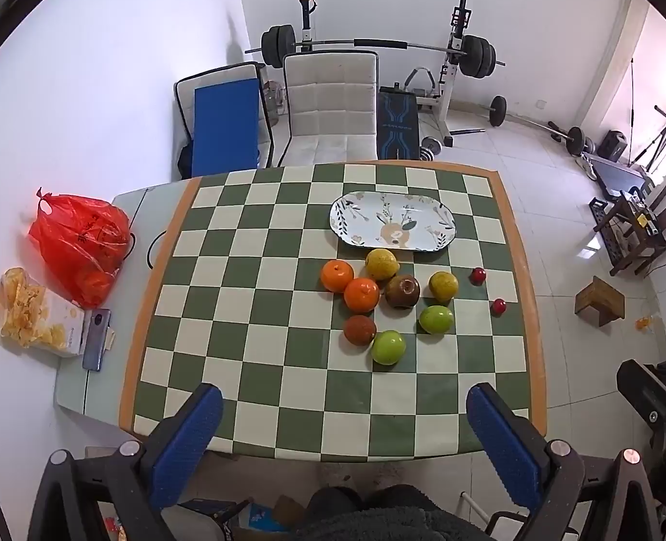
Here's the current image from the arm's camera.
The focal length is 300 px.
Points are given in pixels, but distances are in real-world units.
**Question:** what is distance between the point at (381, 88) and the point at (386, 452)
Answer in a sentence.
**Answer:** The point at (381, 88) and the point at (386, 452) are 91.6 in apart.

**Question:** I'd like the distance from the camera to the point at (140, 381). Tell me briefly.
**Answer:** The depth of the point at (140, 381) is 19.9 in.

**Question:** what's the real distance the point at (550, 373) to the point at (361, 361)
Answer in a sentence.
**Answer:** The distance of the point at (550, 373) from the point at (361, 361) is about 48.0 in.

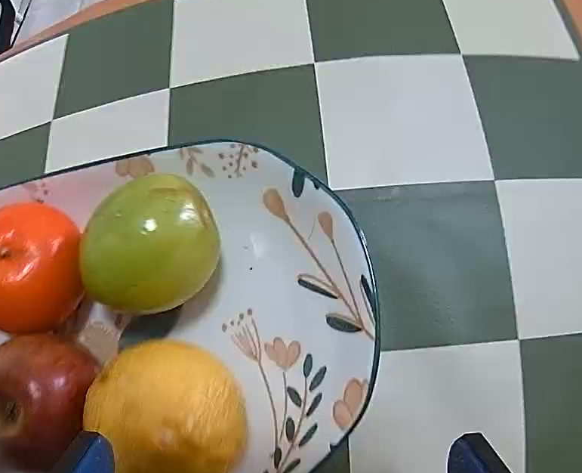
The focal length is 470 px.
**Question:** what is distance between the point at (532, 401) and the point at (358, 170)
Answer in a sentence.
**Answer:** The point at (532, 401) and the point at (358, 170) are 5.3 in apart.

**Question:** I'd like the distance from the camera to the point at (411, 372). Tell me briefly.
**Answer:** The depth of the point at (411, 372) is 7.5 in.

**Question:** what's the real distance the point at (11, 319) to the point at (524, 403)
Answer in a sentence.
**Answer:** The distance of the point at (11, 319) from the point at (524, 403) is about 9.0 in.

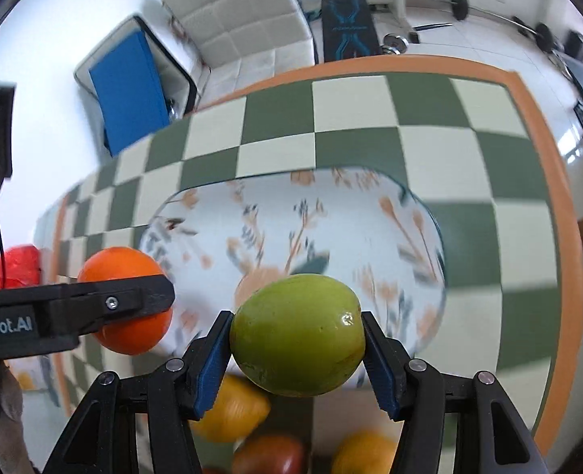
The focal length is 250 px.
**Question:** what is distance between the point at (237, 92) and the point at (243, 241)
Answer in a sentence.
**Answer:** The point at (237, 92) and the point at (243, 241) are 8.4 in apart.

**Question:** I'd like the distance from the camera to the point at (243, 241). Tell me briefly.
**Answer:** The depth of the point at (243, 241) is 8.5 in.

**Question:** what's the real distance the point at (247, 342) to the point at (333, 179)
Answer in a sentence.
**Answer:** The distance of the point at (247, 342) from the point at (333, 179) is about 5.4 in.

